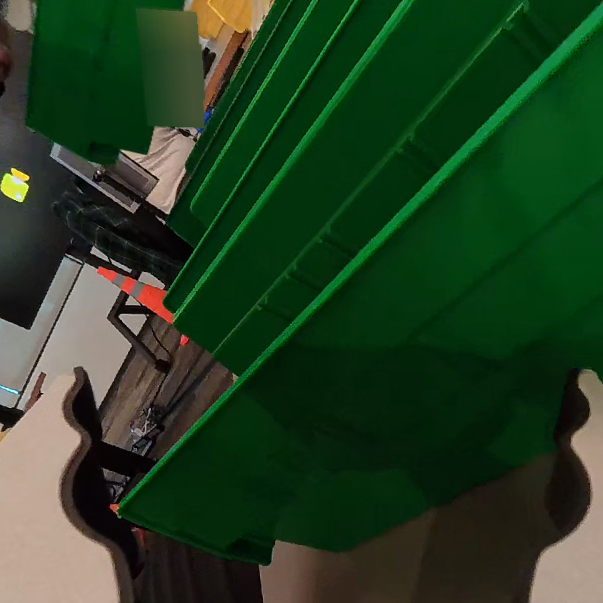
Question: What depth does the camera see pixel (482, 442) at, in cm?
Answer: 17.4 centimeters

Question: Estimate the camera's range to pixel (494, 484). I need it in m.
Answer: 0.192 meters

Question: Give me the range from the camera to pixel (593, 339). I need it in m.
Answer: 0.139 meters

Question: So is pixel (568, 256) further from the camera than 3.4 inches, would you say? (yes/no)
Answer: yes

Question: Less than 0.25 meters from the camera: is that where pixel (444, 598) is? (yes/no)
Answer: yes

